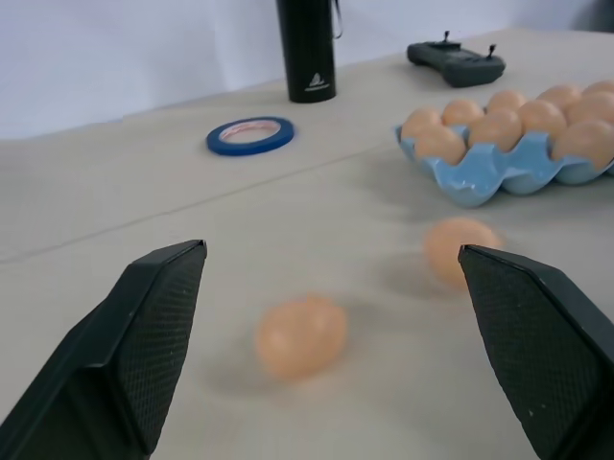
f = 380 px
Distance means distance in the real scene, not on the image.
Tell me the distance between the spot at pixel (162, 258) and the spot at pixel (510, 262). Answer: Around 7.4 cm.
Can you see whether the spot at pixel (130, 364) or the spot at pixel (448, 228) is farther from the camera? Answer: The spot at pixel (448, 228).
In three-dimensional space, how far apart are the spot at pixel (130, 364) and the spot at pixel (571, 321)? Answer: Around 7.3 cm.
